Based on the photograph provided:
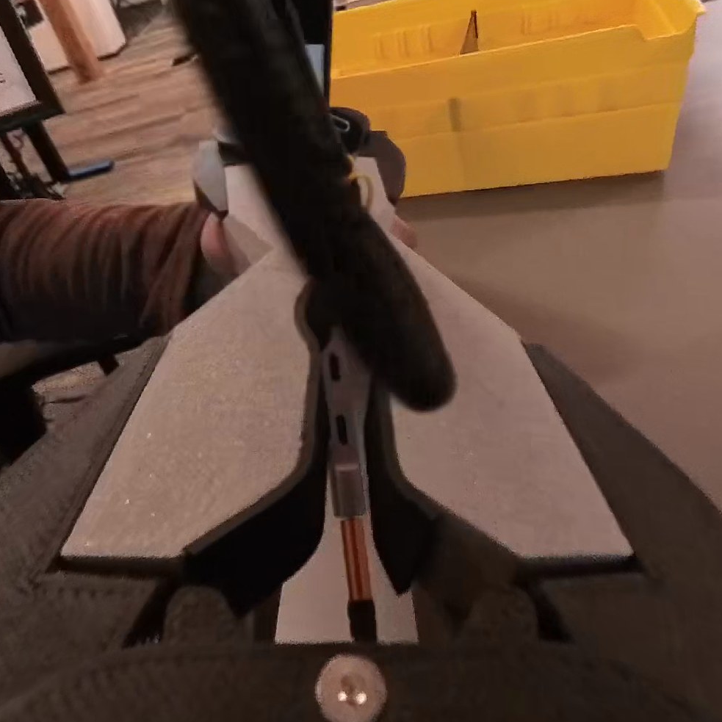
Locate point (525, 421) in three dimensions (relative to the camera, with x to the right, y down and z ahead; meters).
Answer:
(0.023, 0.007, 0.084)

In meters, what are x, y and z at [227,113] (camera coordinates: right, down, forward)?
(-0.017, -0.032, 0.072)

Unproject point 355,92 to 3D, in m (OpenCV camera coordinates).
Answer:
(-0.003, -0.183, 0.377)

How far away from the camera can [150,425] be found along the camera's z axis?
81 mm

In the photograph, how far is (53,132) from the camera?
3768 millimetres

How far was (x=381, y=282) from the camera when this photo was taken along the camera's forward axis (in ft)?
0.261

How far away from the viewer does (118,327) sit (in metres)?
0.418

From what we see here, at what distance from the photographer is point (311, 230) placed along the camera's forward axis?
7.5cm

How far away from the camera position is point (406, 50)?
0.535 m

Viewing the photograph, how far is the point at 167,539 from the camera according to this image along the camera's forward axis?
0.225ft

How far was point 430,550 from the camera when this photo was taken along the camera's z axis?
0.074 m

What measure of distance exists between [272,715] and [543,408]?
0.170 ft

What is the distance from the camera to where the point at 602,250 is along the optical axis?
1.125 feet

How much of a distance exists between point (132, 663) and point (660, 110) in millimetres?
404
